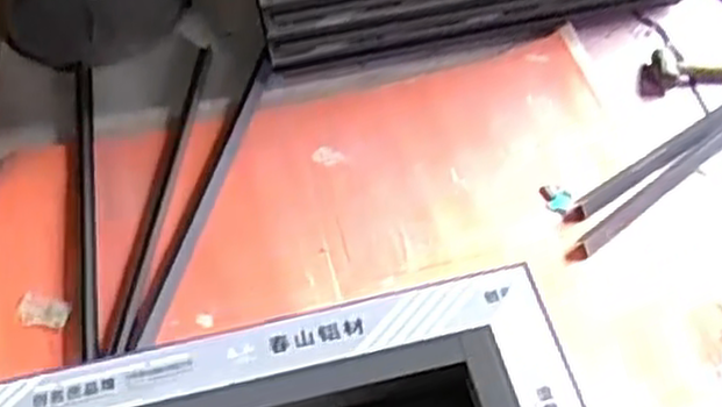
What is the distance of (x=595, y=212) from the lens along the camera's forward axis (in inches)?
67.39

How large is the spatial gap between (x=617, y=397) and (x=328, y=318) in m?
1.00

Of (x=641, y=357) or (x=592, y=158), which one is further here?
(x=592, y=158)

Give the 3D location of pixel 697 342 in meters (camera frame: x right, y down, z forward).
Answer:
(0.575, 0.238, 1.567)

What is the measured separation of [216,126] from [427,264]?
544mm

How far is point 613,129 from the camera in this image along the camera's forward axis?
1842mm

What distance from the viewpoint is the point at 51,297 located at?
175.0cm

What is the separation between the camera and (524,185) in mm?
1786

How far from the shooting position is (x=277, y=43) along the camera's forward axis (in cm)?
188.1

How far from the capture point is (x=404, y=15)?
187.0cm

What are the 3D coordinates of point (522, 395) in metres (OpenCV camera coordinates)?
(0.115, 0.137, 0.651)

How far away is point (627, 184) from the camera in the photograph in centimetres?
175.4

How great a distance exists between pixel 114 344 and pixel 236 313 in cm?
27.8

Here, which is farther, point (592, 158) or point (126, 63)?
point (126, 63)

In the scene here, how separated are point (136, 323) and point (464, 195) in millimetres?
687

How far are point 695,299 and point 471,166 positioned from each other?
48.6cm

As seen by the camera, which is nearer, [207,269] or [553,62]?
[207,269]

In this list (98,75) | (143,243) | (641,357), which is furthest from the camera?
(98,75)

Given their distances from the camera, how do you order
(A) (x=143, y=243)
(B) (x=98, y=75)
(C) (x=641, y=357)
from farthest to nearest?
(B) (x=98, y=75)
(A) (x=143, y=243)
(C) (x=641, y=357)

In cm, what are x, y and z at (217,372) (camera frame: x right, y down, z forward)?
(-10.6, 12.6, 67.4)

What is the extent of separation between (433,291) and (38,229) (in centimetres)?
130.4

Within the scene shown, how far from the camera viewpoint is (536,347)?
668 mm

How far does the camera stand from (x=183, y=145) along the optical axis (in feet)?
6.13
